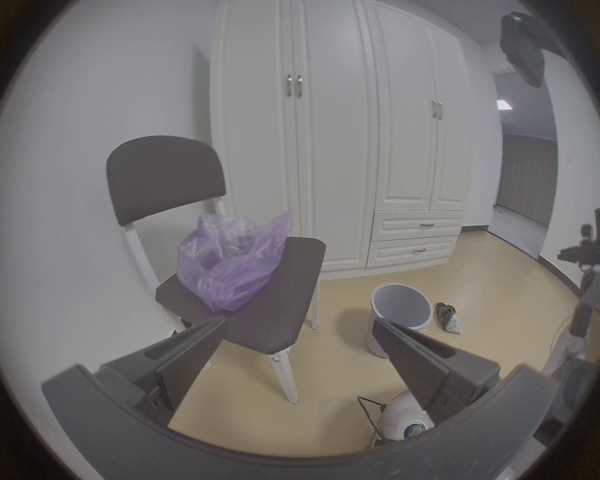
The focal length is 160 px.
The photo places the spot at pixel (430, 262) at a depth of one thousand fourteen millimetres.
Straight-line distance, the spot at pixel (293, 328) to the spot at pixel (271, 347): forty-seven millimetres.
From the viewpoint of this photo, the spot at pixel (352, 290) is nine hundred twelve millimetres away.
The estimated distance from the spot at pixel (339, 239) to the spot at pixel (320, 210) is two hundred millimetres.
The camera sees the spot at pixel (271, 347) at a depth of one hundred ninety-two millimetres.
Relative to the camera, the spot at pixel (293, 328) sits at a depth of two hundred twenty-nine millimetres.
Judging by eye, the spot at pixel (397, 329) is seventy-three millimetres from the camera.
